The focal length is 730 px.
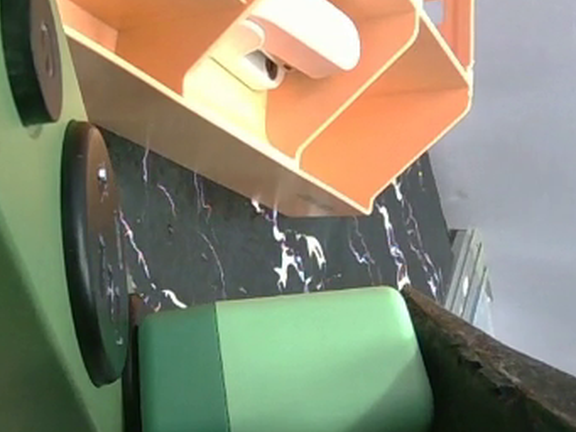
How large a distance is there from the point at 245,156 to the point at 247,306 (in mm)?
162

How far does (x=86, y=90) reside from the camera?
0.216m

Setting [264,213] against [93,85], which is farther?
[264,213]

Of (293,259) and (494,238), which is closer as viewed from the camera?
(293,259)

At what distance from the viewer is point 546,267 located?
71.2cm

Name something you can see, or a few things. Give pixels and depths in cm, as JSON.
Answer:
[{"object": "green plug", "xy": [279, 409], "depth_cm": 10.9}]

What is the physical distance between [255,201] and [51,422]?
26.7 cm

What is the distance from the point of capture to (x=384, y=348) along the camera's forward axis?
0.114 meters

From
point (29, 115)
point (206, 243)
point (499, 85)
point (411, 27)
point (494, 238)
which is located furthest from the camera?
point (494, 238)

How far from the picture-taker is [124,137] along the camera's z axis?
0.858ft

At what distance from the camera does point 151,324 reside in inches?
4.50

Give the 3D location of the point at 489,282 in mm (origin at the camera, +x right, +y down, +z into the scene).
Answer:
(194, 65, 746)

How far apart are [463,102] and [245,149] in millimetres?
134

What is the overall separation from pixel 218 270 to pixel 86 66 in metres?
0.138

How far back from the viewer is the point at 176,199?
290 millimetres

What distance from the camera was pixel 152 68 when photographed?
0.754 feet

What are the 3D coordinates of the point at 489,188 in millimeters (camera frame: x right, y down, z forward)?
(173, -25, 666)

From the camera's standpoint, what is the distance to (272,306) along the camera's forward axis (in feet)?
0.387
